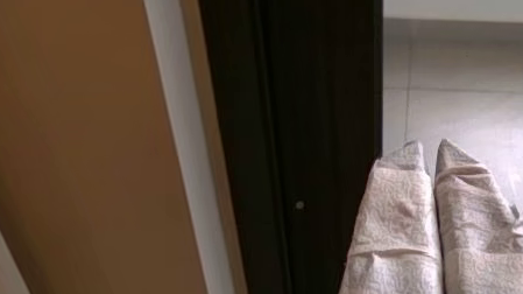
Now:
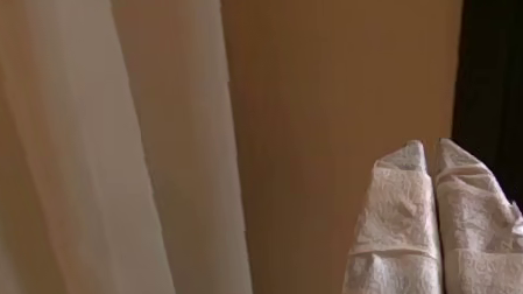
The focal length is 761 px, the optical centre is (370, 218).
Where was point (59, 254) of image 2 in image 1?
out of view
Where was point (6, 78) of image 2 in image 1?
out of view
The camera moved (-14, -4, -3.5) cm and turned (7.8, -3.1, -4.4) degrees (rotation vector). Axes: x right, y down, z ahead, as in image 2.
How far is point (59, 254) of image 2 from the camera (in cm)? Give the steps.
In image 1: out of view, so can't triangulate
Estimated depth ≈ 37.9 cm
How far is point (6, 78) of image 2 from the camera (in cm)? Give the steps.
In image 1: out of view, so can't triangulate
Estimated depth ≈ 33.0 cm
